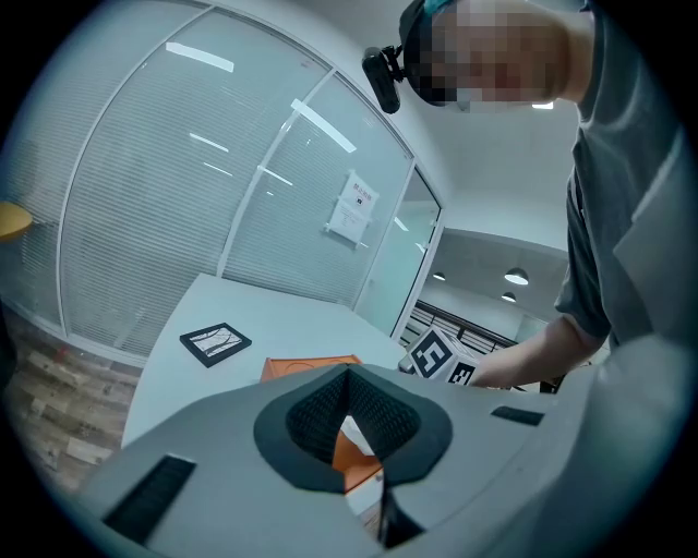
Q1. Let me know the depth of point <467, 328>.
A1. 177.9 centimetres

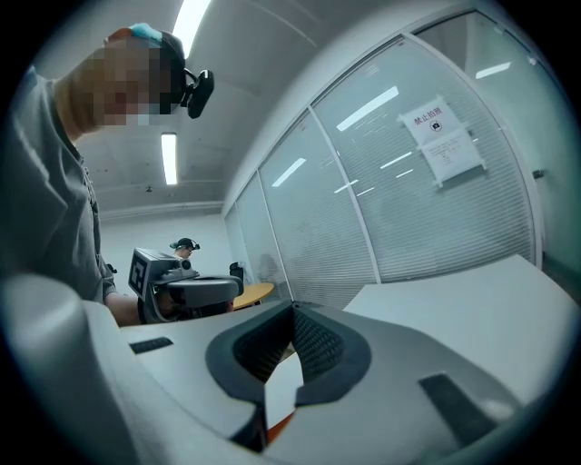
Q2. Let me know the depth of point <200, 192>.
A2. 313.5 centimetres

